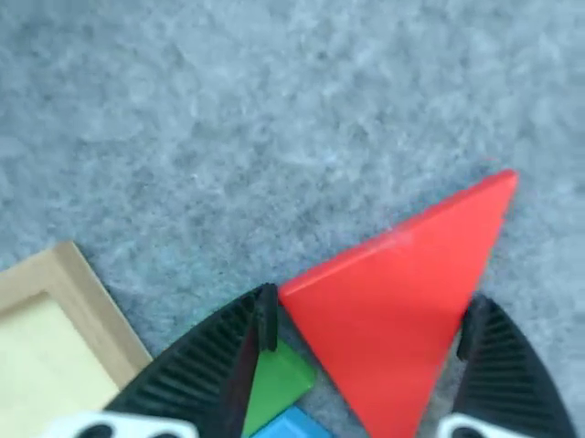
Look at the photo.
Estimate how far from the lens the red triangle at (402, 284) is. -> 10.4 cm.
Give the depth of point (362, 24) relative to the camera. -> 9.9 cm.
Distance of point (286, 152) from camera < 20 cm? (Y/N) -> Y.
what is distance between point (61, 15) and point (143, 276) -> 7.6 cm.
Quick one: depth of point (5, 110)? -> 11.8 cm.
